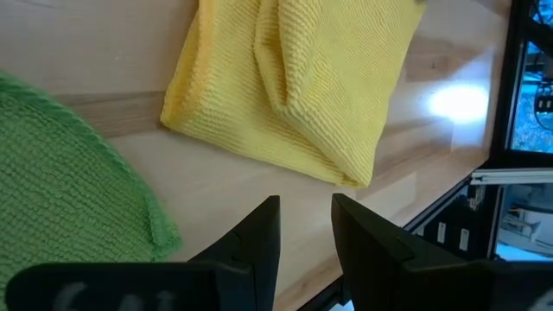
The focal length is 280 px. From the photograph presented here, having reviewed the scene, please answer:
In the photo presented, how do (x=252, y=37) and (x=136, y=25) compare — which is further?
(x=252, y=37)

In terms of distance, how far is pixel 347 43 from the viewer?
0.467 ft

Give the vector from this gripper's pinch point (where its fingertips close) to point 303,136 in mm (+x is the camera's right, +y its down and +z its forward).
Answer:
(2, -29, 24)

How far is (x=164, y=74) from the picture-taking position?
0.339 feet

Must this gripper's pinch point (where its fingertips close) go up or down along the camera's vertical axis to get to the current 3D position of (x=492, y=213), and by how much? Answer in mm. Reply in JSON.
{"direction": "down", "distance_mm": 83}

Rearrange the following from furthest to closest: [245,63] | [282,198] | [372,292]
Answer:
[282,198]
[245,63]
[372,292]

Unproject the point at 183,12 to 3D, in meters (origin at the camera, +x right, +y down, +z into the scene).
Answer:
(-0.036, -0.055, 0.105)

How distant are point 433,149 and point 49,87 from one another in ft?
1.091

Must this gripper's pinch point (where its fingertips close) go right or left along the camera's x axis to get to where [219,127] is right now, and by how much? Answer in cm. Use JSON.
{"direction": "left", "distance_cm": 3.4}

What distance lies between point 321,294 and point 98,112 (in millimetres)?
180

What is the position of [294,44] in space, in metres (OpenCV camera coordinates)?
(0.006, -0.043, 0.105)

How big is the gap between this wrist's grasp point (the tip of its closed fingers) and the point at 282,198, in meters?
0.048

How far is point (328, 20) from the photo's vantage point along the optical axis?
0.129m

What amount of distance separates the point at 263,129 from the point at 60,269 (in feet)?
0.313

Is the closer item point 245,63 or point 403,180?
point 245,63

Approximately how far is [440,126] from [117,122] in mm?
325

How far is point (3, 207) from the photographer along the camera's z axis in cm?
7.4

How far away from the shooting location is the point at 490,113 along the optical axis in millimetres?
468

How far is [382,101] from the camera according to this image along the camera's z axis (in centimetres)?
18.0

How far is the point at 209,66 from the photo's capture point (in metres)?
0.106

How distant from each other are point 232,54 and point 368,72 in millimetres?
86

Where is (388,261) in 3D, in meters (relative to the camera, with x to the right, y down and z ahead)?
(0.024, 0.023, 0.062)

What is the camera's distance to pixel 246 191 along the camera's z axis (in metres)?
0.139

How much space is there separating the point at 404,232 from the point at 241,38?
95 mm

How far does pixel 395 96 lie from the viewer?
23.0cm

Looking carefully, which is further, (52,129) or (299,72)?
(299,72)

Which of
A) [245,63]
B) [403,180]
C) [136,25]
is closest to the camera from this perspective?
[136,25]
